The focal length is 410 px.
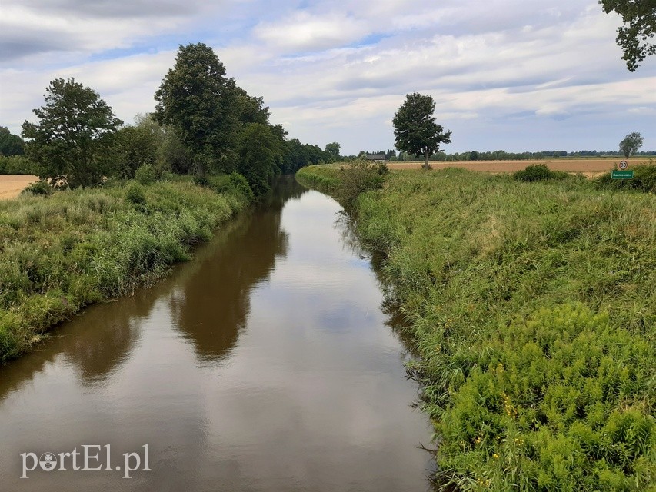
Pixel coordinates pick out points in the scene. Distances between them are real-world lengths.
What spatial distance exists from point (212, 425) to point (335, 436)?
224 cm

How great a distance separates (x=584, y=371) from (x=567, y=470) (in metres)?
1.72

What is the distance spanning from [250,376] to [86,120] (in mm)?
20597

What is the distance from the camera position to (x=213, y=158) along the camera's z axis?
32469mm

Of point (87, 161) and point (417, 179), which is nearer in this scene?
point (87, 161)

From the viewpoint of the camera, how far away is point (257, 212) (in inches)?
1485

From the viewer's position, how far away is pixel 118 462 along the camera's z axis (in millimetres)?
6492

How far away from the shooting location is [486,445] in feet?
19.1

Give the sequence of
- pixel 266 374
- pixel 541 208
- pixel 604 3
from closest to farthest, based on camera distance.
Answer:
pixel 266 374 → pixel 541 208 → pixel 604 3

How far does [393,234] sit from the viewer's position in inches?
750

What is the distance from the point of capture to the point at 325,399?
823 centimetres

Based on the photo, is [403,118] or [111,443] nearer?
[111,443]

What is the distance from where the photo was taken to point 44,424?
7.43 meters

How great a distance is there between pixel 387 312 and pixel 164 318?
22.6 ft

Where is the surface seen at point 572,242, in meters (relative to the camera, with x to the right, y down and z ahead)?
(5.87, -0.08, 9.80)

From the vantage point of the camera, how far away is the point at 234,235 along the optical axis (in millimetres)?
26016

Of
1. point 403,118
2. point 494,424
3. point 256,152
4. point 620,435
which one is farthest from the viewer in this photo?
point 403,118

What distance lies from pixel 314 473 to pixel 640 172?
1950 cm

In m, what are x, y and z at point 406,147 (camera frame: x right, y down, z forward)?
(10.23, -12.78, 53.22)

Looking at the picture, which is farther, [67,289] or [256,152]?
[256,152]

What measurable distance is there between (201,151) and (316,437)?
29.5m

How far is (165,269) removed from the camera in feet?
56.6

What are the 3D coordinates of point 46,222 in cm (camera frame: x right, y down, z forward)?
(-1014, -84, 1470)
